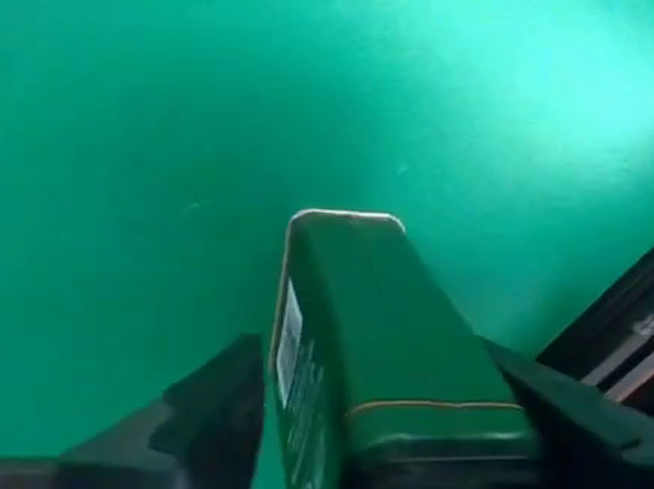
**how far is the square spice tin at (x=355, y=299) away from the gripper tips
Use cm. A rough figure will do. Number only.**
2

